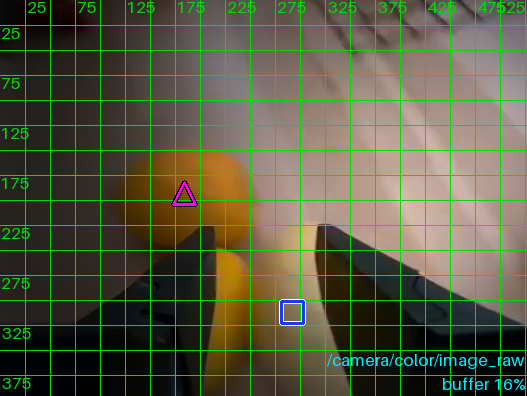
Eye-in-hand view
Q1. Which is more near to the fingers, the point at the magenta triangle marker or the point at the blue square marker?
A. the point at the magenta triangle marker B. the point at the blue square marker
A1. B

